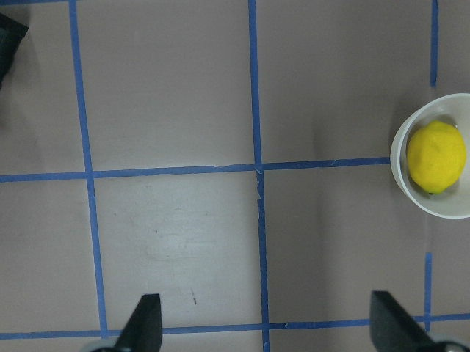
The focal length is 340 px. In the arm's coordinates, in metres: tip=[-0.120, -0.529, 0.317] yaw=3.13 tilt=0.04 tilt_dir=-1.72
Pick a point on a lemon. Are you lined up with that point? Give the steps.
Lemon: pixel (436, 152)
Where the gripper would land: (246, 200)
Error right in the picture: about 0.237 m
Error up in the picture: about 0.063 m
Picture right, in the arm's axes = (cos(yaw), sin(yaw)) = (cos(3.13), sin(3.13)) = (-1.000, 0.012)
Picture up, in the arm's axes = (-sin(yaw), cos(yaw)) = (-0.012, -1.000)
Move = error right * picture right + error up * picture up = 0.237 * (-1.000, 0.012) + 0.063 * (-0.012, -1.000) = (-0.238, -0.060) m
Target = tip + move = (-0.120, -0.529) + (-0.238, -0.060) = (-0.358, -0.589) m
Distance to move = sqrt((-0.238)^2 + (-0.060)^2) = 0.245 m
Lined up (within 0.02 m)? 0.245 >= 0.02, so no
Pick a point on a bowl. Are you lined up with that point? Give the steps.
Bowl: pixel (451, 109)
Where the gripper would land: (246, 200)
Error right in the picture: about 0.270 m
Error up in the picture: about 0.118 m
Picture right, in the arm's axes = (cos(yaw), sin(yaw)) = (cos(3.13), sin(3.13)) = (-1.000, 0.012)
Picture up, in the arm's axes = (-sin(yaw), cos(yaw)) = (-0.012, -1.000)
Move = error right * picture right + error up * picture up = 0.270 * (-1.000, 0.012) + 0.118 * (-0.012, -1.000) = (-0.271, -0.115) m
Target = tip + move = (-0.120, -0.529) + (-0.271, -0.115) = (-0.391, -0.644) m
Distance to move = sqrt((-0.271)^2 + (-0.115)^2) = 0.294 m
Lined up (within 0.02 m)? 0.294 >= 0.02, so no
